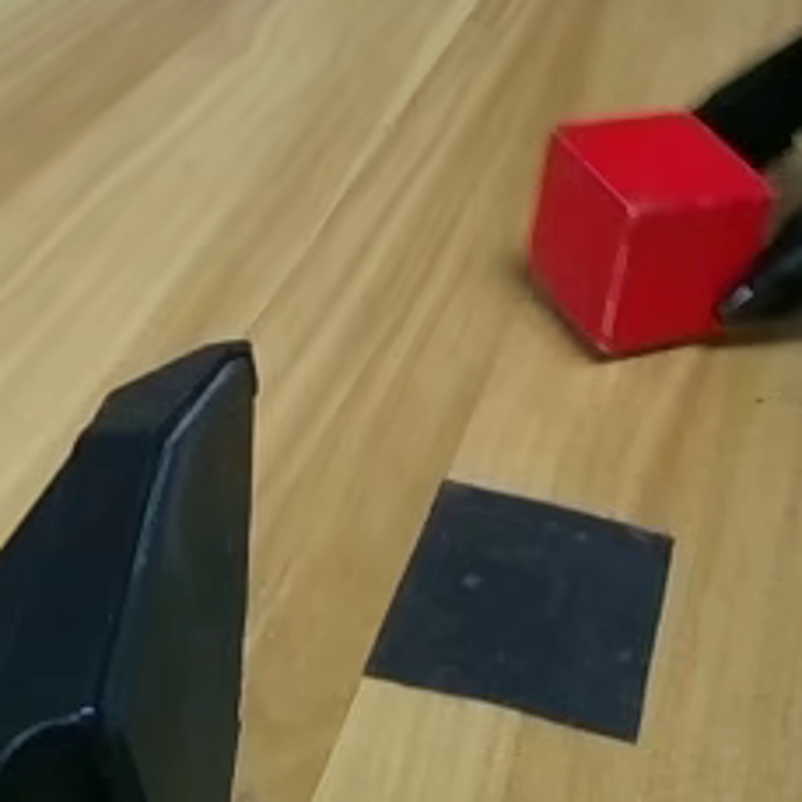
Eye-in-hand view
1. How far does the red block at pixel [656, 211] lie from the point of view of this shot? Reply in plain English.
The camera sees the red block at pixel [656, 211] at a depth of 31.2cm.
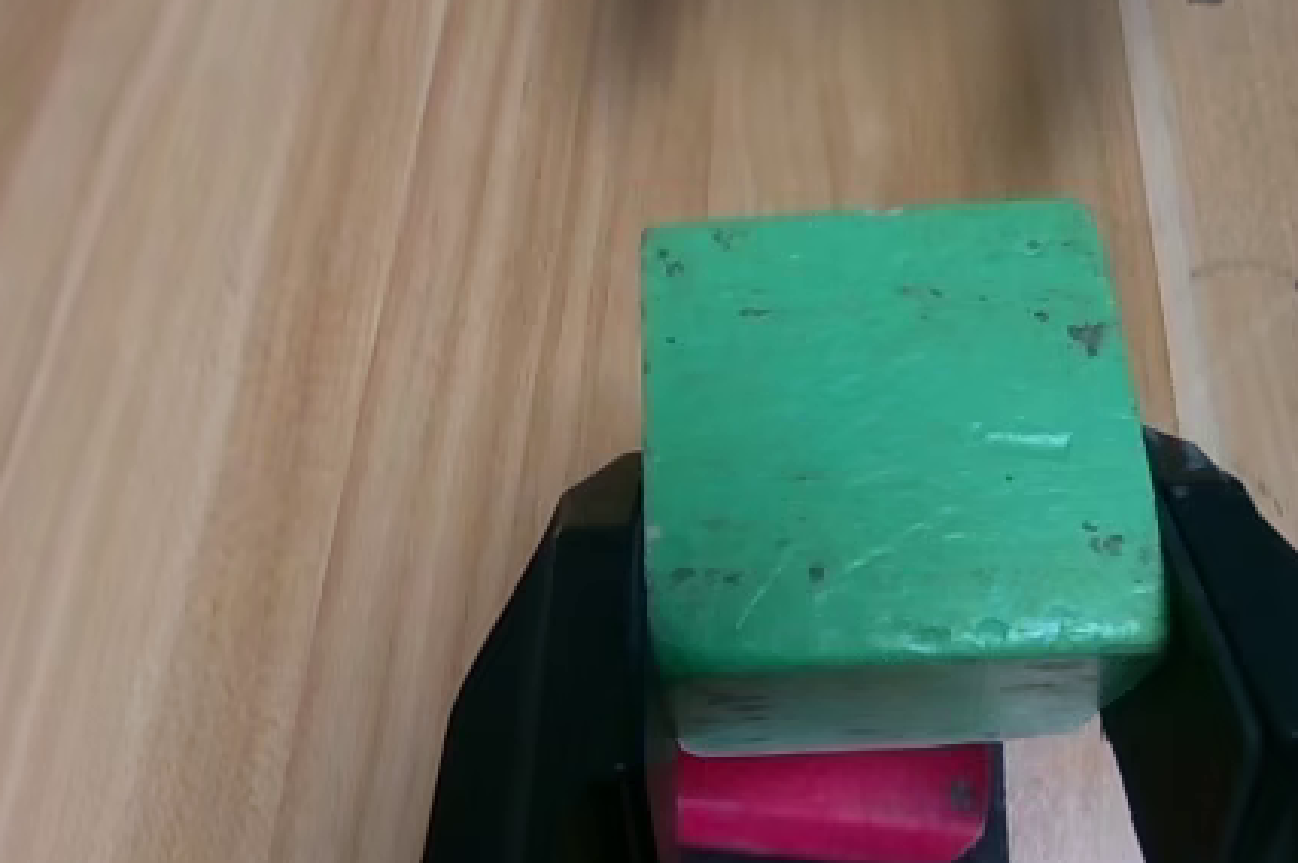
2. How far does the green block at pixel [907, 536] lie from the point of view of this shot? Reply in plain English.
The camera sees the green block at pixel [907, 536] at a depth of 10.0cm.
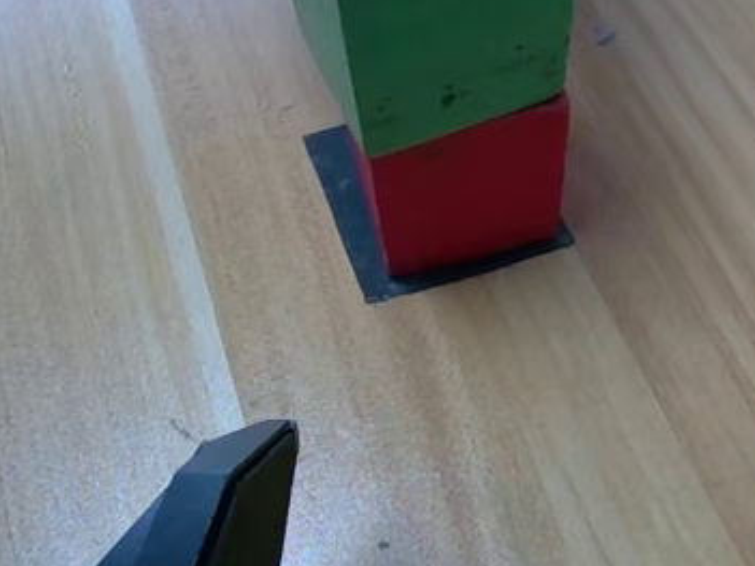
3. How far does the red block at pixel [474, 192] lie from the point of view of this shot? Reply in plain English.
The camera sees the red block at pixel [474, 192] at a depth of 17.5cm.
